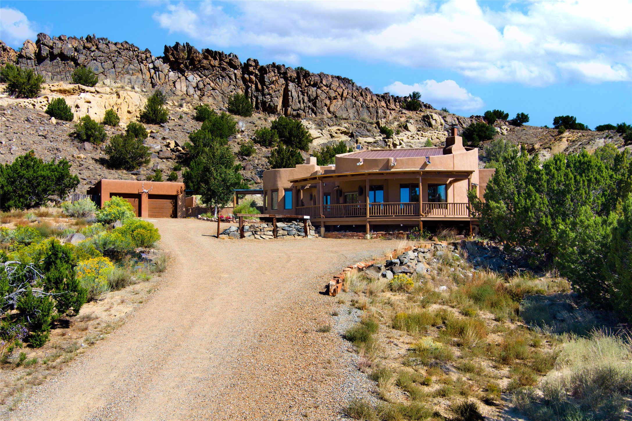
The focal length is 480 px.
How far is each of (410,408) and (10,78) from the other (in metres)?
63.2

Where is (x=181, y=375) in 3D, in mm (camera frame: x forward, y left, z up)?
(8273, 2335, -2852)

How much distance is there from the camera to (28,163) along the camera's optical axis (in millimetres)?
28016

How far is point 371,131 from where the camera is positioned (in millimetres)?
74250

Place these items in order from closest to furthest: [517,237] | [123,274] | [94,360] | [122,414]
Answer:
[122,414] → [94,360] → [123,274] → [517,237]

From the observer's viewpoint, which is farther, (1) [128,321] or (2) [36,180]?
(2) [36,180]

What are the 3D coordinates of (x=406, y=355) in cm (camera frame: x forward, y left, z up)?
(931, -176, -282)

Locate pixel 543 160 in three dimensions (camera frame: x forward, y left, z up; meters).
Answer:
(58.34, -27.80, 6.08)

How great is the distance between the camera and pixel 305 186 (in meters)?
29.3

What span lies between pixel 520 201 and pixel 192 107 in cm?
5913

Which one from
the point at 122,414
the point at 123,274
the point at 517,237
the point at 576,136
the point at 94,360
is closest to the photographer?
the point at 122,414

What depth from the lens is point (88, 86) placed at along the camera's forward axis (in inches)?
2395

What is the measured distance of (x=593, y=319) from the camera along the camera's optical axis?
10953 millimetres

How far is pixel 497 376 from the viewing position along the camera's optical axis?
863cm

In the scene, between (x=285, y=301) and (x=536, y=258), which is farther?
(x=536, y=258)

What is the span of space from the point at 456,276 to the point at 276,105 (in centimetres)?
6364

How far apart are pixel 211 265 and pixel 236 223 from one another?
9.75 m

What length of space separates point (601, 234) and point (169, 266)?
1279cm

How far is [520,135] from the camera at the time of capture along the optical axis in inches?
2889

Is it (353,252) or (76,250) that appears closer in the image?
(76,250)

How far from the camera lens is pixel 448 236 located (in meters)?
21.8

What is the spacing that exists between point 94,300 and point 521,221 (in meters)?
13.6

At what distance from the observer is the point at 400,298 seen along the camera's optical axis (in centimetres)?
1284
